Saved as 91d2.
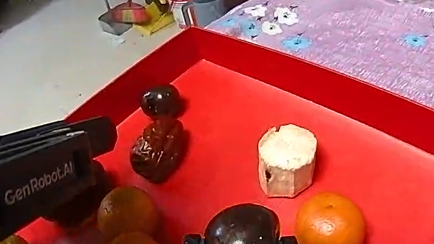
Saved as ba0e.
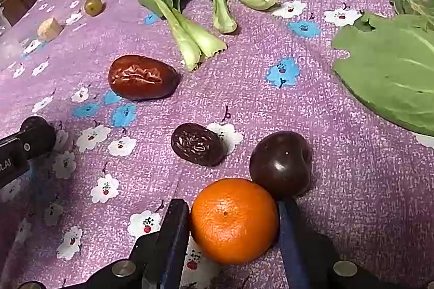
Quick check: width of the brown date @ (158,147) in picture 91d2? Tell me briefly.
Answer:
Around 3.0 cm across.
